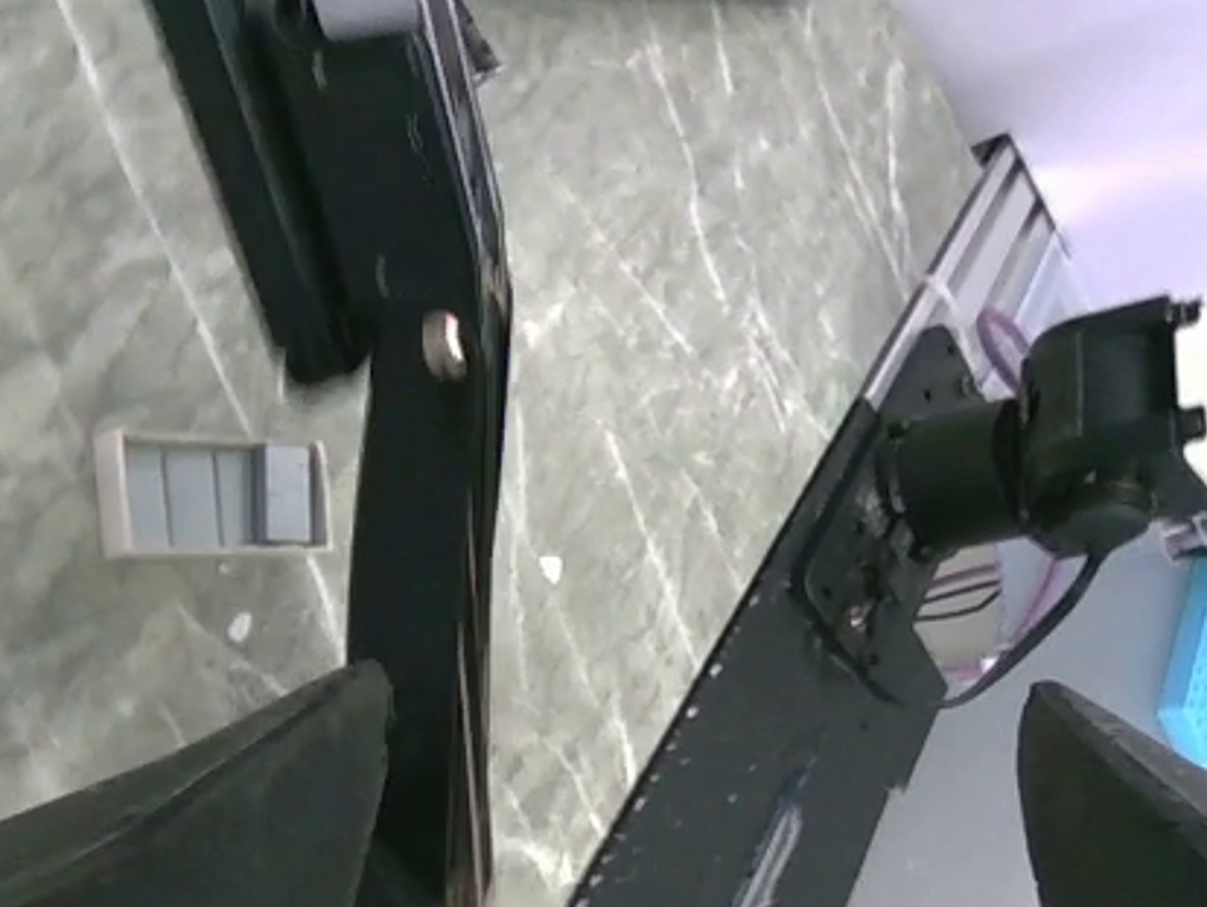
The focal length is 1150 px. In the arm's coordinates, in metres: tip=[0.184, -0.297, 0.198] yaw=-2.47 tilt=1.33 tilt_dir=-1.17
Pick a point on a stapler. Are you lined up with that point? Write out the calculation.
Stapler: at (430, 441)
Where the gripper would land if lowered vertically: (133, 800)
Error right in the picture ~ -0.024 m, ignoring height (the point only appears right of the landing spot because of the viewpoint)
Error up in the picture ~ 0.039 m
Picture right, in the arm's axes = (cos(yaw), sin(yaw)) = (cos(-2.47), sin(-2.47)) = (-0.783, -0.622)
Picture up, in the arm's axes = (-sin(yaw), cos(yaw)) = (0.622, -0.783)
Move = error right * picture right + error up * picture up = -0.024 * (-0.783, -0.622) + 0.039 * (0.622, -0.783) = (0.043, -0.016) m
Target = tip + move = (0.184, -0.297) + (0.043, -0.016) = (0.227, -0.313) m
Length of the move = sqrt(0.043**2 + (-0.016)**2) = 0.046 m
Lined up (within 0.02 m)? 0.046 >= 0.02, so no
